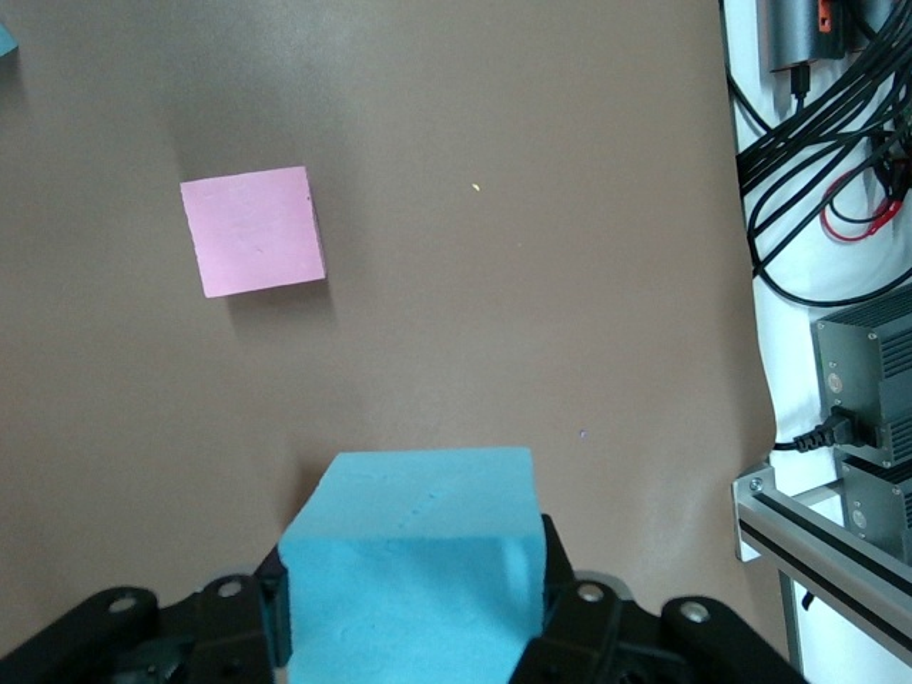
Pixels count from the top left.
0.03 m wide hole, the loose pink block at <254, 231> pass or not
no
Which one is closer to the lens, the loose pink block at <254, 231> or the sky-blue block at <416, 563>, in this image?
the sky-blue block
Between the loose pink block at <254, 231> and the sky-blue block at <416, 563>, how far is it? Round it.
approximately 22 cm
